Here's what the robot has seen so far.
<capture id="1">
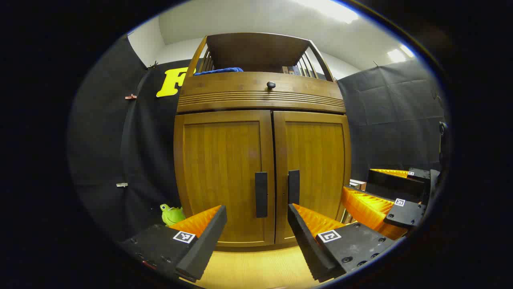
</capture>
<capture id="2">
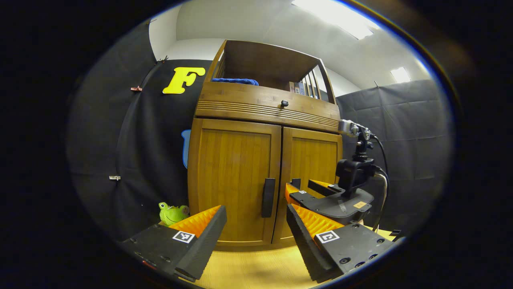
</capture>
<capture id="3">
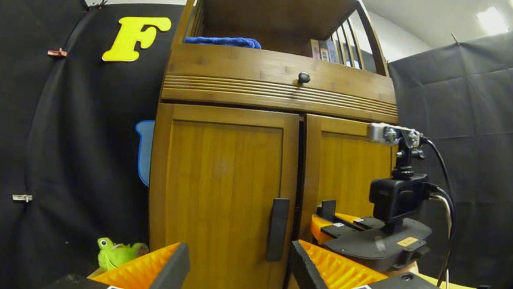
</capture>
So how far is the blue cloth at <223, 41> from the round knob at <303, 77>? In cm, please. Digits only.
22.2
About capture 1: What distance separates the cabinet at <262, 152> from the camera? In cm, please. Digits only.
33.7
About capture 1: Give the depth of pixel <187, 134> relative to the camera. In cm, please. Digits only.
31.9
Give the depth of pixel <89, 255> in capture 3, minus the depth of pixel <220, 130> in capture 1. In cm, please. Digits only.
27.2
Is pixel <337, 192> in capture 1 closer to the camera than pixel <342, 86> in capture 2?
yes
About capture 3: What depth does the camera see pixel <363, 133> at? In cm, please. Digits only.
44.9
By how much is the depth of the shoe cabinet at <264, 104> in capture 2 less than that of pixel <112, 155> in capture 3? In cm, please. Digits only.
29.9
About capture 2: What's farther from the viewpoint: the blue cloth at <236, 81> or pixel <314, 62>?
pixel <314, 62>
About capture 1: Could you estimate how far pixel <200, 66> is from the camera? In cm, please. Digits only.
46.2
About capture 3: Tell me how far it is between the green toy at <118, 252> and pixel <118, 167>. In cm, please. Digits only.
42.1
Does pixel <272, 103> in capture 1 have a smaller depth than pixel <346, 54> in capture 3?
yes
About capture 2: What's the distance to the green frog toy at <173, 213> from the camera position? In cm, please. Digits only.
37.7
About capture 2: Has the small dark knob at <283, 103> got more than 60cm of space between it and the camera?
no
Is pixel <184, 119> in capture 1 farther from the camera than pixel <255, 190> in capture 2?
no
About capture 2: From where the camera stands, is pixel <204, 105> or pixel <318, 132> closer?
pixel <204, 105>
